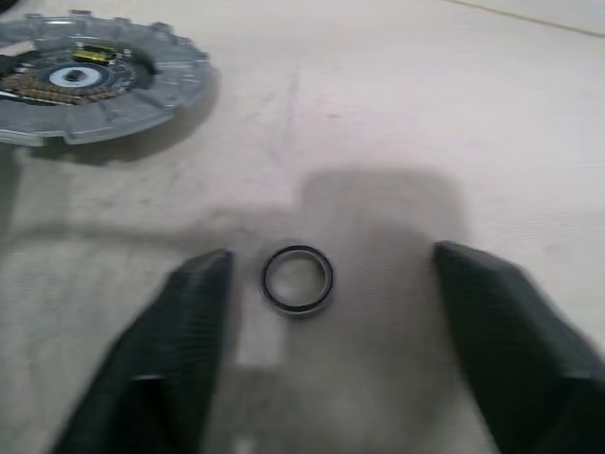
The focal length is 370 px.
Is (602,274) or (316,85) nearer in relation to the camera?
(602,274)

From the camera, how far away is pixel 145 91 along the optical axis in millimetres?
124

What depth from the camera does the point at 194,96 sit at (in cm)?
12.5

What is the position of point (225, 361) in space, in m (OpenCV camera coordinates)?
(-0.017, 0.033, 0.090)

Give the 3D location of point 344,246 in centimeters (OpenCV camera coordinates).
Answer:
(1.4, 0.6, 10.7)

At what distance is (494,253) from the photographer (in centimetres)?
10.3

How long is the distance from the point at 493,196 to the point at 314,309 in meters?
0.067

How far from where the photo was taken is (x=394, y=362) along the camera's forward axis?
8.8 cm

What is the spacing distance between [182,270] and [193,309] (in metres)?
0.016

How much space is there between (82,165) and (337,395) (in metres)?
0.110

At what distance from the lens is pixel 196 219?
4.45 inches

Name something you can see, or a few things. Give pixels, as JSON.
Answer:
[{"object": "small metal ring", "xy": [296, 278]}]

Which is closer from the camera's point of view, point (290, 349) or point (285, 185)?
point (290, 349)

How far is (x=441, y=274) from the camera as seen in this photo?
0.097 meters

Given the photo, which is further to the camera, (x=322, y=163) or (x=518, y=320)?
(x=322, y=163)

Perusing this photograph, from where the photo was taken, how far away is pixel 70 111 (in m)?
0.111

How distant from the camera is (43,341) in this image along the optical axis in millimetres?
91

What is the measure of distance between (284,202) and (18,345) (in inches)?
3.09
